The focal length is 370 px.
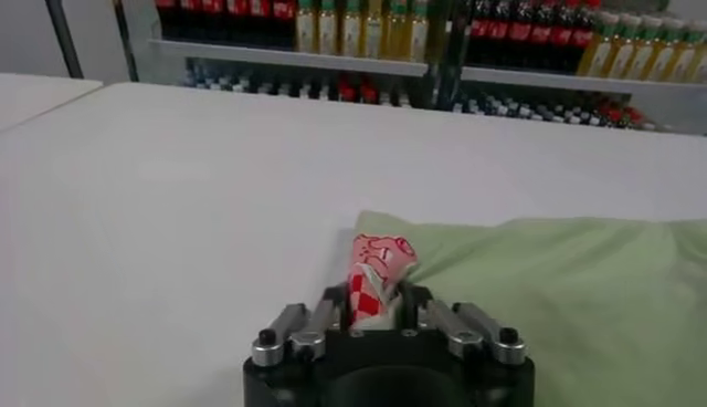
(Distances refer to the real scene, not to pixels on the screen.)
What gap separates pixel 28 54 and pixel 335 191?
2.165m

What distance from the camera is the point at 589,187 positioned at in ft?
1.331

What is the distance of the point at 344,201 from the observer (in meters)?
0.335

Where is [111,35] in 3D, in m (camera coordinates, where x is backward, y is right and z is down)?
(-1.675, -1.127, -0.803)

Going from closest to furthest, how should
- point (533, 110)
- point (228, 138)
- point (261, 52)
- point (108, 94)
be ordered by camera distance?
point (228, 138)
point (108, 94)
point (261, 52)
point (533, 110)

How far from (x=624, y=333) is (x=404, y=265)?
0.145 m

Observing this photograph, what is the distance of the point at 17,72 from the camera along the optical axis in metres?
1.751

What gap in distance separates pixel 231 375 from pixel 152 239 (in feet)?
0.440

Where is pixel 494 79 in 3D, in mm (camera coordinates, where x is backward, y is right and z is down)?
(-1240, 481, -444)

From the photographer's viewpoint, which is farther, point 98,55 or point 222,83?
point 98,55

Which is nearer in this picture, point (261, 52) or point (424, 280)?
point (424, 280)

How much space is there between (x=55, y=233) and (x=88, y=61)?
195.3cm

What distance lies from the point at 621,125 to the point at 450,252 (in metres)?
1.475

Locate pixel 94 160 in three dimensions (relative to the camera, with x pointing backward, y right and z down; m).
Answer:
(-0.355, -0.255, -0.047)

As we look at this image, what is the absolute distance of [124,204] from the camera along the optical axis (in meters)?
0.303

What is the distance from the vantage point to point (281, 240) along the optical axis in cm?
28.3

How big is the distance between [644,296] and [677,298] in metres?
0.026

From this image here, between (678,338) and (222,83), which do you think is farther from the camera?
(222,83)

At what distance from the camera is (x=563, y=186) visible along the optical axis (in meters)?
0.402

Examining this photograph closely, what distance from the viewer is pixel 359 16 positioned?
3.769ft

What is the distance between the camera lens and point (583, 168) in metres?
0.445

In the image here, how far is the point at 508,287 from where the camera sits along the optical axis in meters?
0.251

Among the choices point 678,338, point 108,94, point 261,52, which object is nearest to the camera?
point 678,338
